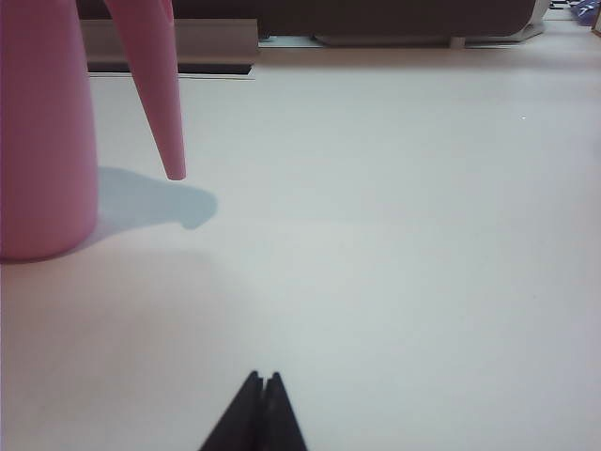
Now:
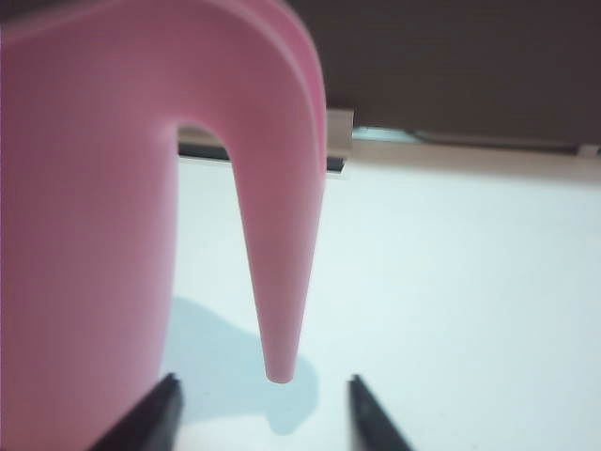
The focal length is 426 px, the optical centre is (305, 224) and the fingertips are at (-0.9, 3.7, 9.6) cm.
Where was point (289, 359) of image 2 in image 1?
[178, 154]
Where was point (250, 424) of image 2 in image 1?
[166, 227]
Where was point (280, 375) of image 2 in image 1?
[174, 174]
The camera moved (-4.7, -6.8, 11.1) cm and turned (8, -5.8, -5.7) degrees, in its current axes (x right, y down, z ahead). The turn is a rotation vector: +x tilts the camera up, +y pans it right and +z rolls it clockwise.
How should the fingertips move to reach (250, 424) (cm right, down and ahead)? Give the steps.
Match in image 1: (166, 227)
Lens distortion: small
Without the rotation = (166, 227) rotated by (-8, 5.8, 5.7) degrees = (209, 274)
Disparity in y = 274 - 424 = -150 px
Pixels from centre = 274 - 224 = 50 px
Depth = (focal length × move down - pixels from centre × move ahead) / disparity = (426 × (-6.8) - 50 × 11.1) / (-150) = (-2896.8 - 555) / (-150) = -3451.8 / (-150) = 23.0 cm
Right of the camera = (x - centre x) × depth / focal length = (250 - 305) × 23.0 / 426 = -3.0 cm
Down from the camera = (y - centre y) × depth / focal length = (424 - 224) × 23.0 / 426 = 10.8 cm
From the fingertips = (right, down, depth) - fingertips = (-3.0, 10.8, 23.0) - (-0.9, 3.7, 9.6) = (-2.1, 7.1, 13.4) cm
Between the fingers? no
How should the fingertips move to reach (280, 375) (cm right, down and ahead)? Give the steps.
Match in image 1: (174, 174)
Lens distortion: small
Without the rotation = (174, 174) rotated by (-8, 5.8, 5.7) degrees = (223, 224)
Disparity in y = 224 - 375 = -151 px
Pixels from centre = 224 - 224 = 0 px
Depth = (focal length × move down - pixels from centre × move ahead) / disparity = (426 × (-6.8) - 0 × 11.1) / (-151) = (-2896.8 - 0) / (-151) = -2896.8 / (-151) = 19.2 cm
Right of the camera = (x - centre x) × depth / focal length = (280 - 305) × 19.2 / 426 = -1.1 cm
Down from the camera = (y - centre y) × depth / focal length = (375 - 224) × 19.2 / 426 = 6.8 cm
From the fingertips = (right, down, depth) - fingertips = (-1.1, 6.8, 19.2) - (-0.9, 3.7, 9.6) = (-0.2, 3.1, 9.6) cm
Between the fingers? no
